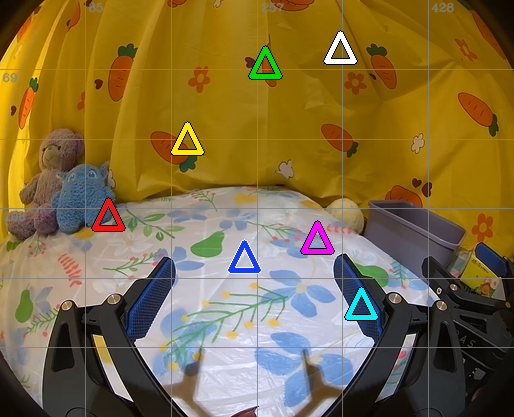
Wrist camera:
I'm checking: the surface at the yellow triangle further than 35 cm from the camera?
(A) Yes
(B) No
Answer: (A) Yes
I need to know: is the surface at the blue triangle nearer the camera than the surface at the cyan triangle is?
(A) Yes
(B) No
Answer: (B) No
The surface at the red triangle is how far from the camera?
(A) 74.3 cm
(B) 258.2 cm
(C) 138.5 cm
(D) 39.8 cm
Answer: (D) 39.8 cm
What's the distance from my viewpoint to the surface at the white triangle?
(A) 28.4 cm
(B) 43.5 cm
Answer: (B) 43.5 cm
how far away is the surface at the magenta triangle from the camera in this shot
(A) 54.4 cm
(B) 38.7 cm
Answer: (B) 38.7 cm
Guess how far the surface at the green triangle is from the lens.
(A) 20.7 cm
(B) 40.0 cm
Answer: (B) 40.0 cm
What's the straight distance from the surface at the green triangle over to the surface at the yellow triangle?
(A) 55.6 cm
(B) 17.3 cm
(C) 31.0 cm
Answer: (C) 31.0 cm
